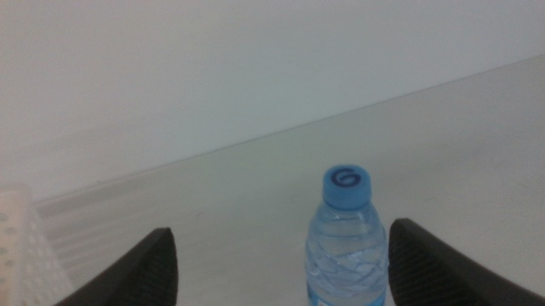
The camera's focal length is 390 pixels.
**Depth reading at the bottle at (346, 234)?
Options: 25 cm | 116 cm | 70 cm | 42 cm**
25 cm

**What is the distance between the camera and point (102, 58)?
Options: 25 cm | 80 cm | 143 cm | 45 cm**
45 cm

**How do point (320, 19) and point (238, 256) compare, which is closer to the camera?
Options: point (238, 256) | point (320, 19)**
point (238, 256)

